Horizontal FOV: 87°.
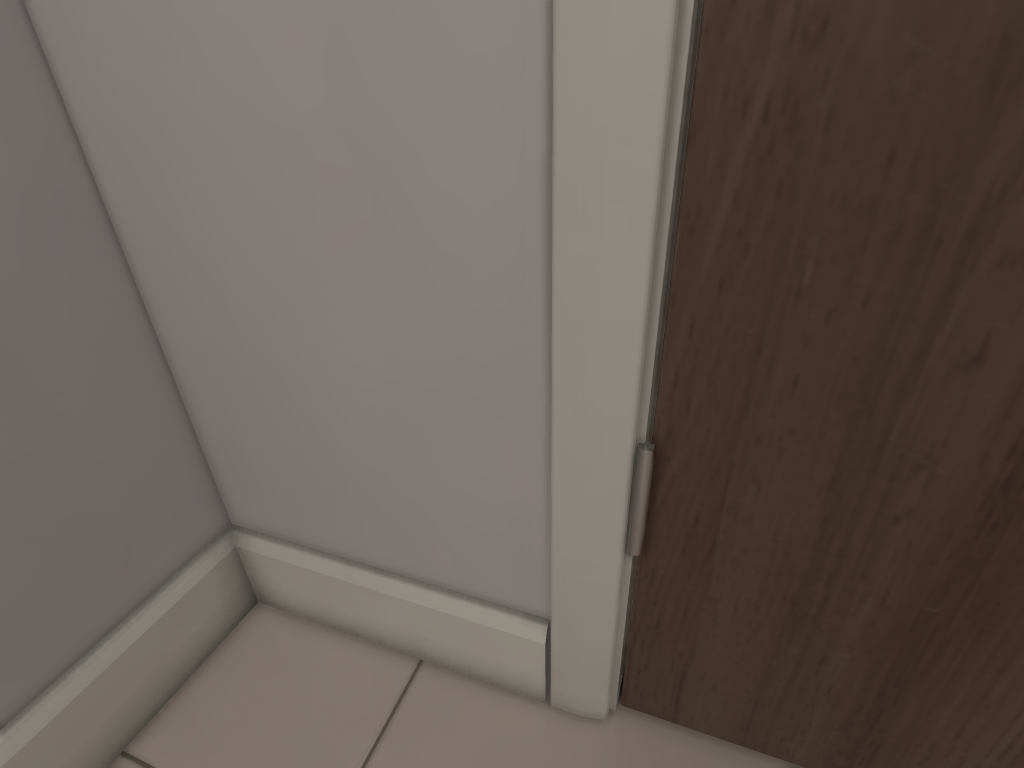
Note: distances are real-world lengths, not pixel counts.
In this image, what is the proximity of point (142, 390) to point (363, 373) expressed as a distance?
21.0cm

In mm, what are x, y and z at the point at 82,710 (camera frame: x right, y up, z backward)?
(-341, -259, -426)

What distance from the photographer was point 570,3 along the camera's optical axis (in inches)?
8.82

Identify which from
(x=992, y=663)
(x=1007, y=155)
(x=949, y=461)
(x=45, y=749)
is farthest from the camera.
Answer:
(x=45, y=749)

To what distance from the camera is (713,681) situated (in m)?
0.417

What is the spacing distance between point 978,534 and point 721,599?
0.498ft

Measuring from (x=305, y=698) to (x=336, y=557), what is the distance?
0.129 metres

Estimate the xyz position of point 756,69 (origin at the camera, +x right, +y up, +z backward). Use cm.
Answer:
(10.3, 13.2, -22.5)

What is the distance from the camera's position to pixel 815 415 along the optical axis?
0.288 metres

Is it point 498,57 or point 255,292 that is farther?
point 255,292

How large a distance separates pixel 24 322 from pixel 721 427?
1.505 feet

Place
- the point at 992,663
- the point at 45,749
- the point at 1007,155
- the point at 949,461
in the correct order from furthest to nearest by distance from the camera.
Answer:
the point at 45,749
the point at 992,663
the point at 949,461
the point at 1007,155

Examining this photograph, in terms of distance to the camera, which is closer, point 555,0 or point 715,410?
point 555,0

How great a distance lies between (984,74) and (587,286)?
6.78 inches

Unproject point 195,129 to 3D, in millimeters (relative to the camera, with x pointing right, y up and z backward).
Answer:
(-199, 160, -338)

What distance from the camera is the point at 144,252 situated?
40.9 centimetres

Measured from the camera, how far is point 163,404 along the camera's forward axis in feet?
1.532

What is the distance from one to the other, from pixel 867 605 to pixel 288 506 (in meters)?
0.465

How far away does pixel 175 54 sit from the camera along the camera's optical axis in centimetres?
31.7

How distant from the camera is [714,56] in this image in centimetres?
22.8

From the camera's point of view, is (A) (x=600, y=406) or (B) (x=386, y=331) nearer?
(A) (x=600, y=406)

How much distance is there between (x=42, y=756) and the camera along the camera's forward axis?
15.83 inches

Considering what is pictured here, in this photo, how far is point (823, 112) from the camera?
0.224 m
